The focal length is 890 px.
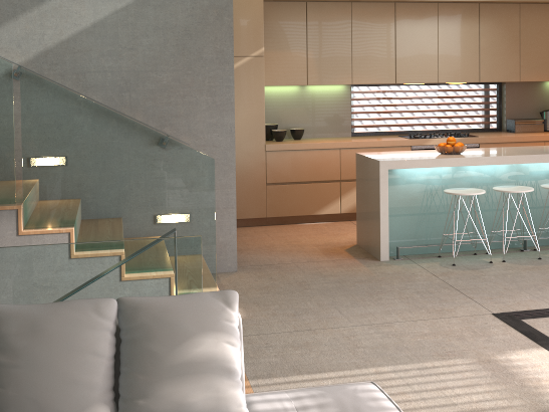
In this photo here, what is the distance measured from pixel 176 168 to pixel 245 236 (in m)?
3.17

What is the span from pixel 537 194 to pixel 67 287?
549 cm

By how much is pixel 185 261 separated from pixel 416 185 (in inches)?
171

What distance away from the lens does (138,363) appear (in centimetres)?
347

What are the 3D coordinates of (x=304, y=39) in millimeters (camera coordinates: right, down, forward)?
(333, -1863, 9851)

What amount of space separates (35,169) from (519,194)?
428cm

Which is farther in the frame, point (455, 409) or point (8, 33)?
point (8, 33)

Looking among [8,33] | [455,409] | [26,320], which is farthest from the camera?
[8,33]

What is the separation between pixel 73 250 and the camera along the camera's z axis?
407cm

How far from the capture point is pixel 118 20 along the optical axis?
23.9 ft

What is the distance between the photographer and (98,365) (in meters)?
3.45

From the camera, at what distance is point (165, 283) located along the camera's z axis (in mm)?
4164

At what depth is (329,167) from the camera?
9894 mm

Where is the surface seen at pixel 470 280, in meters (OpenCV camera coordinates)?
(1.59, 0.60, 7.20)

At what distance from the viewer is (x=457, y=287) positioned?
22.9 ft

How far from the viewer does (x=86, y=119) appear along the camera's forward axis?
6.06 meters

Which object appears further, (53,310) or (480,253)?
(480,253)

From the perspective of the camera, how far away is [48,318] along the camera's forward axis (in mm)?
3433

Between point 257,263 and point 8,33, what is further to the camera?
point 257,263

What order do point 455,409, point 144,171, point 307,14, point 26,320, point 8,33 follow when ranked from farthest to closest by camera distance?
1. point 307,14
2. point 8,33
3. point 144,171
4. point 455,409
5. point 26,320

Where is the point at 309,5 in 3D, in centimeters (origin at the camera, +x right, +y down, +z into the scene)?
(39, -224, 980)

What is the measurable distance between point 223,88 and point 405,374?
3.29 meters

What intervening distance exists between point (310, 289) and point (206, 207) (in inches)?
49.8
